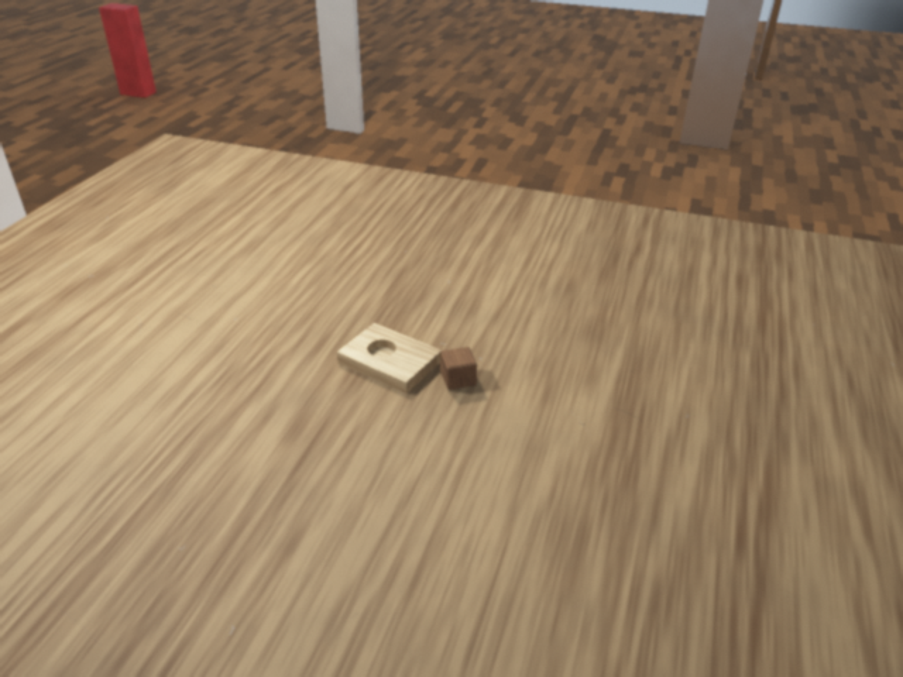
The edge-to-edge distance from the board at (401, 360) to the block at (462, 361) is 0.008 meters.
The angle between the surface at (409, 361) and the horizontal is 0°.
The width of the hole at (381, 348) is 0.024 meters.
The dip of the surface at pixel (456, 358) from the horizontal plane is 2°.
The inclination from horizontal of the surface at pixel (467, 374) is 90°.
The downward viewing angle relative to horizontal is 37°.
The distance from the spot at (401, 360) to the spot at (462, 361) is 0.052 meters.
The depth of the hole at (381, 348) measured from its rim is 0.008 meters.
